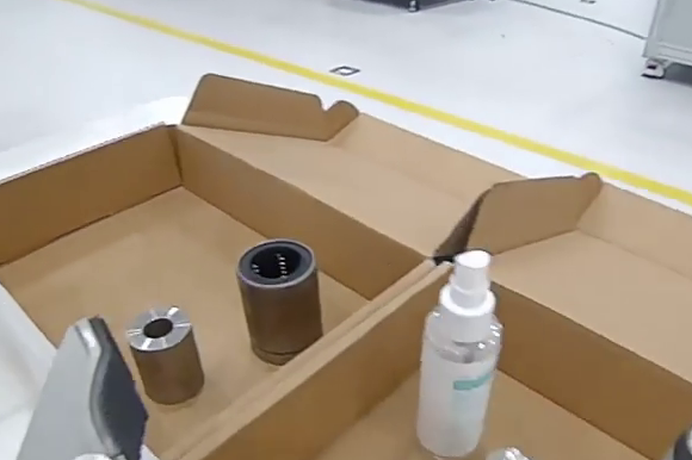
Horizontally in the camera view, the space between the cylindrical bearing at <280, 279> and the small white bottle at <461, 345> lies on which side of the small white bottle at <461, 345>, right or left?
left

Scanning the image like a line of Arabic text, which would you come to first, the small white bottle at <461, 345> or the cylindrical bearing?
the small white bottle

